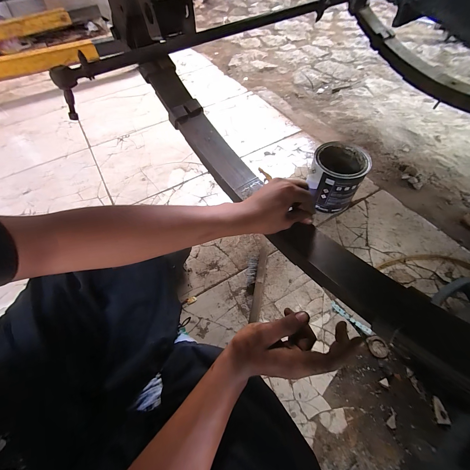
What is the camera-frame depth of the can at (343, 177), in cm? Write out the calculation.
Edge pixels: (336, 141), (336, 212)
Actual span across the line of sight ≈ 20.8 cm
Span in the image = 212 - 141 = 71 px
Focal length ≈ 230 px
Depth = focal length · actual span / span in the image = 230 · 20.8 / 71 = 67.4 cm
